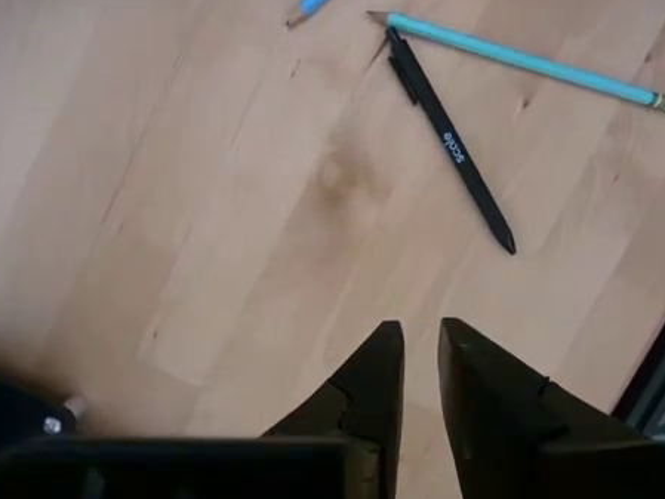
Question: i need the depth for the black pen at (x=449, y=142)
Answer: 27.0 centimetres

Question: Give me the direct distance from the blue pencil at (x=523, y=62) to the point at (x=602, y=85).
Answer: 4.7 centimetres

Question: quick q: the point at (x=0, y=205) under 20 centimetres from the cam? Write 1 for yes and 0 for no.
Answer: 0

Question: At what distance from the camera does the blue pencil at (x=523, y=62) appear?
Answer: 26.6 centimetres

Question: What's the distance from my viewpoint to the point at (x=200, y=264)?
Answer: 28.8 centimetres

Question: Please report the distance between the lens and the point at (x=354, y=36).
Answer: 27.1 centimetres

